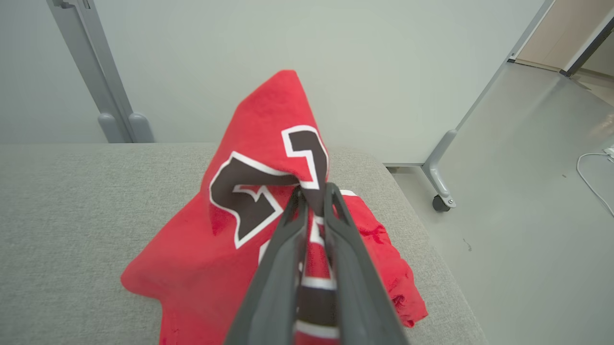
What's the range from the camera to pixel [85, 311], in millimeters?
186
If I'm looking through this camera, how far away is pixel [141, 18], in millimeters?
445
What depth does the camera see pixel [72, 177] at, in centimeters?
27.9
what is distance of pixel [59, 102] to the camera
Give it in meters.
0.519
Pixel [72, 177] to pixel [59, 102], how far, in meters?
0.406
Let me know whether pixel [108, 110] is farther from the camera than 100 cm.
No
